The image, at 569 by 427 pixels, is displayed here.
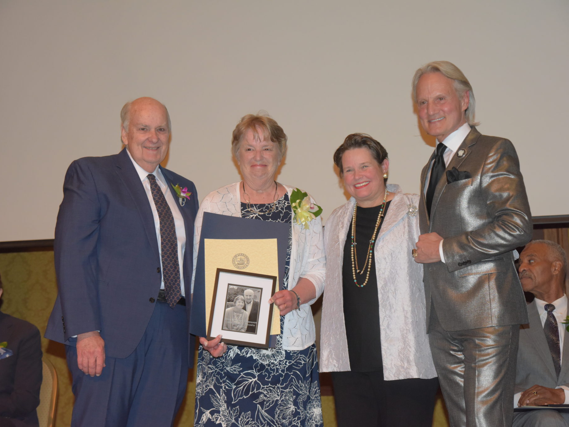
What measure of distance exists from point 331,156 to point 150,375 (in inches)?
81.5

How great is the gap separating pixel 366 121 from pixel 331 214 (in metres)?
1.26

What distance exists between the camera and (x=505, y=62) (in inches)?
138

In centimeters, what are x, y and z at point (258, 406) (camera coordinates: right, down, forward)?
(-12, 87, 227)

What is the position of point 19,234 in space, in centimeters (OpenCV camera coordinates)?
(-211, 17, 403)

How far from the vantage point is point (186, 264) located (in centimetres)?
246

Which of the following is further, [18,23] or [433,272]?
[18,23]

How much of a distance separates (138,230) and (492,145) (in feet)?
5.16

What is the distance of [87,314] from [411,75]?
2.71 metres

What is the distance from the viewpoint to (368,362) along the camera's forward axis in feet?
7.40

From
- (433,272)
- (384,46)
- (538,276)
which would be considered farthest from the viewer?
(384,46)

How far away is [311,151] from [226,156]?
649mm

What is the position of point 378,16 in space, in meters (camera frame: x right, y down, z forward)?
(0.68, -1.43, 3.67)

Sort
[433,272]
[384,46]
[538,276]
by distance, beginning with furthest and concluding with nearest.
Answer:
[384,46] → [538,276] → [433,272]

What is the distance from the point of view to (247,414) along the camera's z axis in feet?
7.42

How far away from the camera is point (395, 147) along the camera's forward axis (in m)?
3.64

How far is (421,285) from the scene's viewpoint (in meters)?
2.34

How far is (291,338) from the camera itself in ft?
7.65

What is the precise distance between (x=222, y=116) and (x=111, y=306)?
2017mm

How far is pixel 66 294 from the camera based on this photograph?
83.0 inches

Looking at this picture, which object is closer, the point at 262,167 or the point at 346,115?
the point at 262,167

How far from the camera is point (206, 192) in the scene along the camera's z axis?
3840mm

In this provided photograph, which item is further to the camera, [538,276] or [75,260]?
[538,276]
